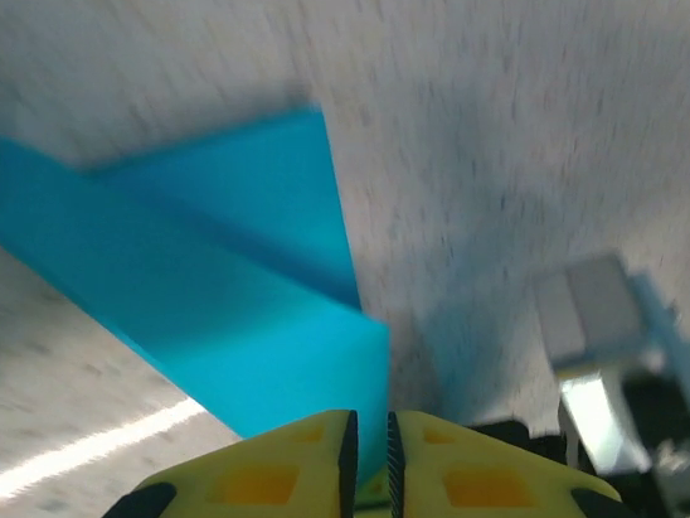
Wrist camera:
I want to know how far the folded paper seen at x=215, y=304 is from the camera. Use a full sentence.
From the lens, the folded paper seen at x=215, y=304 is about 13 cm away.
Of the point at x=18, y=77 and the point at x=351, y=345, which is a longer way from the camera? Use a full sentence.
In this photo, of the point at x=18, y=77 and the point at x=351, y=345, the more distant one is the point at x=351, y=345.
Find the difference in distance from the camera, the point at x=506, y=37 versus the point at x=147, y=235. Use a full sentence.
The point at x=506, y=37 is farther from the camera than the point at x=147, y=235 by 7 cm.
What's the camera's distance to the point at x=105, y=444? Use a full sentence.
From the lens, the point at x=105, y=444 is about 12 cm away.
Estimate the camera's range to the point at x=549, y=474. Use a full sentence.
The camera depth at the point at x=549, y=474 is 6 cm.
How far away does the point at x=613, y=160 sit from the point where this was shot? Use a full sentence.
The depth of the point at x=613, y=160 is 26 cm.
